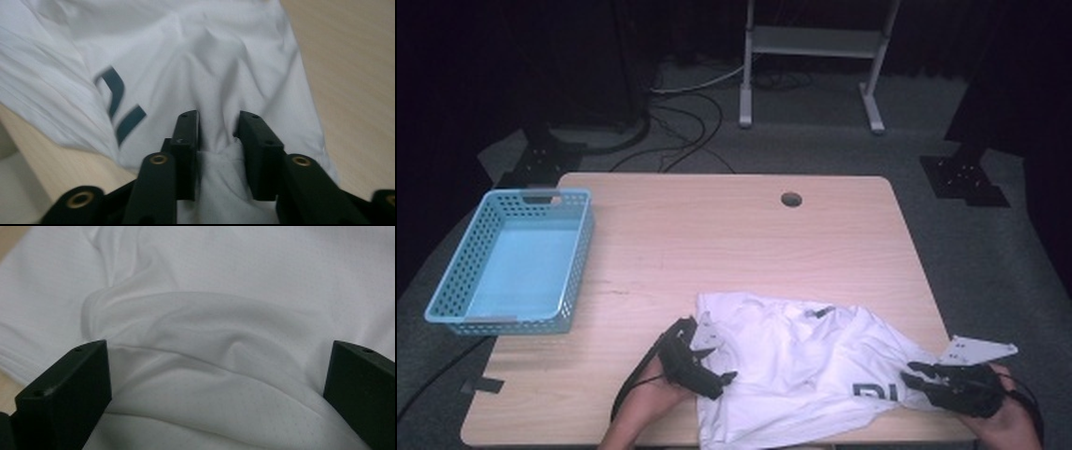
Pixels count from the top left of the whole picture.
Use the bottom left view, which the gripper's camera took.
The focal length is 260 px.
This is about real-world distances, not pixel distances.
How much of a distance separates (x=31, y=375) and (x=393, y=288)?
0.165 metres

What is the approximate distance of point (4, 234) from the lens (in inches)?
6.40

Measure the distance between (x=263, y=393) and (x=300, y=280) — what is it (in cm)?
6.6

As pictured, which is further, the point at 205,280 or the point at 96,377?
the point at 205,280

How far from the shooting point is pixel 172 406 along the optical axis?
0.094 m

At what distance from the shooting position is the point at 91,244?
6.09 inches

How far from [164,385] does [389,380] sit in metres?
0.070

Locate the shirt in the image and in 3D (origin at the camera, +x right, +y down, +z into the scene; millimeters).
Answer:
[240, 262], at (23, -40, 140)

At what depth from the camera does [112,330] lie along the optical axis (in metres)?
0.115

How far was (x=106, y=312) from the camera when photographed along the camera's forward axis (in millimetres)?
119

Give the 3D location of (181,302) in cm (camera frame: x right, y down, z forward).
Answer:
(-0.7, -1.6, 11.8)

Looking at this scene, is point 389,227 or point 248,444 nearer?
point 248,444

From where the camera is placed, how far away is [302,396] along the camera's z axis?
96 mm

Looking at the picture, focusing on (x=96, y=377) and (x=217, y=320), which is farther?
(x=217, y=320)

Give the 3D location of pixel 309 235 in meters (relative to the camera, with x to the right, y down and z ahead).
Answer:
(0.063, -0.058, 0.148)

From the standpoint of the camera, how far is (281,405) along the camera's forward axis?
94 millimetres

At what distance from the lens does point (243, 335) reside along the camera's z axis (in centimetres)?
11.1

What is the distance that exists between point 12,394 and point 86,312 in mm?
49
